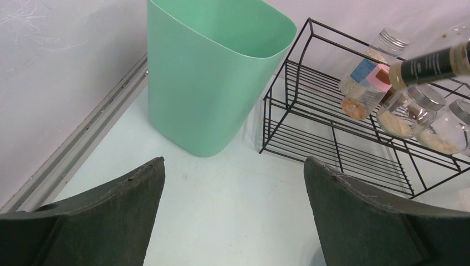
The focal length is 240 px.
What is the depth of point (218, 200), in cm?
44.4
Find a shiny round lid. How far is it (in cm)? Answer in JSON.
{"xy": [426, 97], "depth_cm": 43.7}
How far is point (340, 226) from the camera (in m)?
0.098
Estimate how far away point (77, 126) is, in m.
0.495
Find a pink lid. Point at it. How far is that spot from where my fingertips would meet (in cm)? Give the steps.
Where the fingertips would meet: at (234, 163), depth ≈ 14.9 cm
Pink lid: at (377, 77), depth ≈ 44.5 cm
Forward = object depth − fingertip depth = 44.5 − 14.9 = 29.6 cm
Right of the fingertips ≈ 26.7 cm
Down from the fingertips ≈ -12.4 cm
Total distance = √(forward² + right² + down²) = √(29.6² + 26.7² + (-12.4)²) = 41.7 cm
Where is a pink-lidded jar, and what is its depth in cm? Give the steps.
Pixel: (359, 102)
Opposite edges: (360, 83), (379, 102)
Apparent span = √((379 − 360)² + (102 − 83)²) = 27 px
True span ≈ 5.5 cm
Depth = focal length × true span / apparent span = 240 × 5.5 / 27 = 48.9 cm
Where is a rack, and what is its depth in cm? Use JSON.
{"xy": [294, 139], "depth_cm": 61.3}
